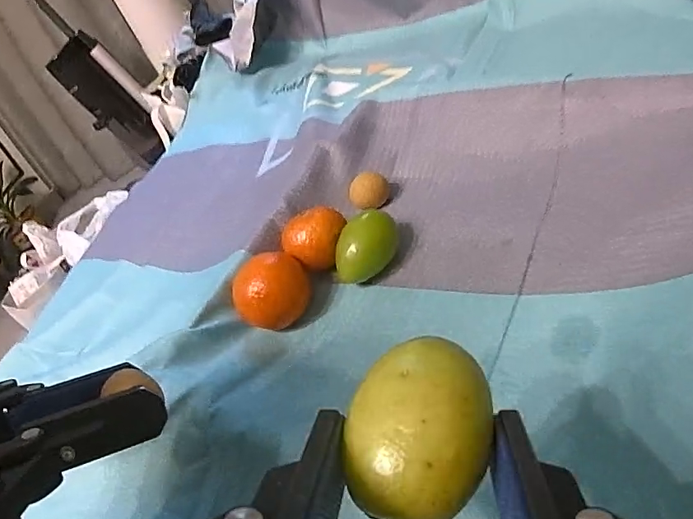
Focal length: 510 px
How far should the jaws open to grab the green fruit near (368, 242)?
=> 3.4 centimeters
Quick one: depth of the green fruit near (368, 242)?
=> 27.5 centimeters
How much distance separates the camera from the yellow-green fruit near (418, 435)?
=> 10.0 centimeters
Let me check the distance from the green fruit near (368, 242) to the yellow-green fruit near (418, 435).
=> 18.7 centimeters
